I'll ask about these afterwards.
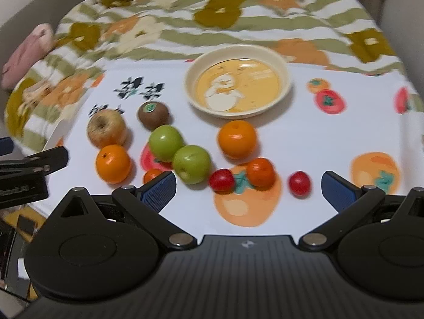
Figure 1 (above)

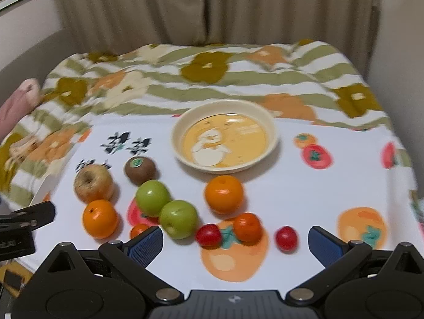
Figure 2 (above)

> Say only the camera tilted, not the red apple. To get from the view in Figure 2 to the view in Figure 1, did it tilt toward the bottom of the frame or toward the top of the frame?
Toward the bottom of the frame.
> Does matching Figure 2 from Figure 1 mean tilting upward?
Yes.
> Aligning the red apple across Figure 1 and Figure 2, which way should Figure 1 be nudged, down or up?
Down.
